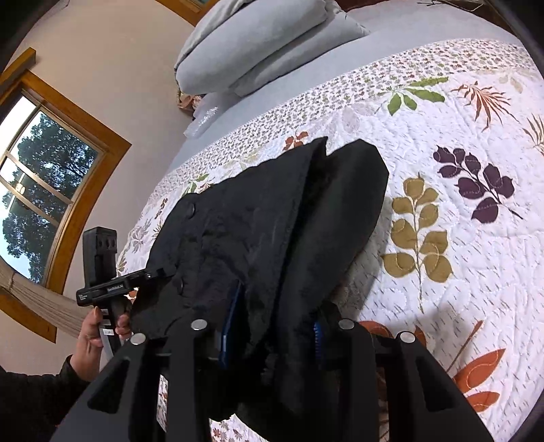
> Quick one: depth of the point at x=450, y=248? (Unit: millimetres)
approx. 110 mm
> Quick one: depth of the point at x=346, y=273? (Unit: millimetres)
approx. 164 mm
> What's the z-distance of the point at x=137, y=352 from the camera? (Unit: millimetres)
approx. 56 mm
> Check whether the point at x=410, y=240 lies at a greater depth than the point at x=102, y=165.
no
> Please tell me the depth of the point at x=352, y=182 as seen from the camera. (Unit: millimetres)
approx. 118 mm
